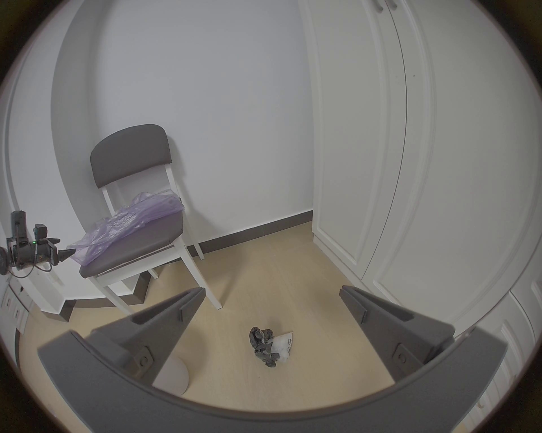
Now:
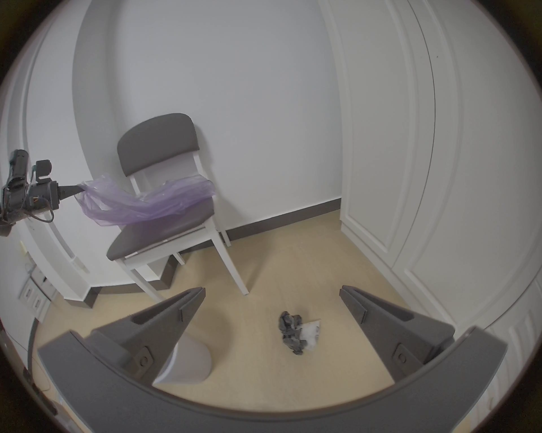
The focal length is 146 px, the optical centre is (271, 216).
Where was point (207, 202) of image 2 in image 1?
[176, 220]
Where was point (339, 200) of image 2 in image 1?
[311, 212]
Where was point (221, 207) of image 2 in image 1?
[194, 220]
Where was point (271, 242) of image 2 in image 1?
[244, 255]
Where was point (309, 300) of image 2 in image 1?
[282, 312]
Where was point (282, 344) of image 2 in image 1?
[255, 358]
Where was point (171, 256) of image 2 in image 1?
[143, 272]
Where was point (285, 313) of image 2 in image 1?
[255, 328]
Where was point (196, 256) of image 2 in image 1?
[169, 270]
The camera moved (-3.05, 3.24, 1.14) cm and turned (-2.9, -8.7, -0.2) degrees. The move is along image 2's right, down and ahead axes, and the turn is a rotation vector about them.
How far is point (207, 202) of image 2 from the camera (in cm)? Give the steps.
In image 1: (176, 220)
Lens distortion: too large to triangulate
Estimated depth ≈ 42.6 cm
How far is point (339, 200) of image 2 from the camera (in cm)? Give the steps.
In image 1: (311, 212)
Lens distortion: small
With the camera's turn undone = (311, 212) rotated by (2.9, 8.7, 0.2) degrees = (336, 204)
Parallax in y = 204 - 200 = 4 px, too small to triangulate
Estimated depth ≈ 98.8 cm
